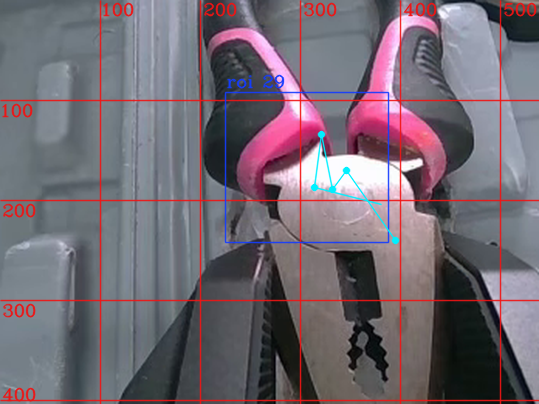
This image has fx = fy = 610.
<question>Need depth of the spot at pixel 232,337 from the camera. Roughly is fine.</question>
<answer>The camera depth at the spot at pixel 232,337 is 3 inches.</answer>
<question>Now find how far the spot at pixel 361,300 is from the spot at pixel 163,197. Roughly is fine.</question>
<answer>The distance of the spot at pixel 163,197 from the spot at pixel 361,300 is about 3 inches.</answer>
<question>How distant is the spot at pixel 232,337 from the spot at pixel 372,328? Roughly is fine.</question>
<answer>A string stretched from the spot at pixel 372,328 to the spot at pixel 232,337 would measure 1 inch.</answer>
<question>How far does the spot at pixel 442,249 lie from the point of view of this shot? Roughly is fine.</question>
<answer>The depth of the spot at pixel 442,249 is 3 inches.</answer>
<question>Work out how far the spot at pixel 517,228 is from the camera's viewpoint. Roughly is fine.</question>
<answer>Seen from the camera, the spot at pixel 517,228 lies at a depth of 6 inches.</answer>
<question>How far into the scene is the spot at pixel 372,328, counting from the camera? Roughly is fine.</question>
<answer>The distance from the camera to the spot at pixel 372,328 comes out to 3 inches.</answer>
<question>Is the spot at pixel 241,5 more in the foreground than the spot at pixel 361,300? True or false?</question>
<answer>false</answer>
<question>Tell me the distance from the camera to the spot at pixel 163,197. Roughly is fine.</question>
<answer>The camera depth at the spot at pixel 163,197 is 6 inches.</answer>
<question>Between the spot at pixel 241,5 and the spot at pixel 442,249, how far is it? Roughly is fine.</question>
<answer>The spot at pixel 241,5 lies at a distance from the spot at pixel 442,249 of about 3 inches.</answer>
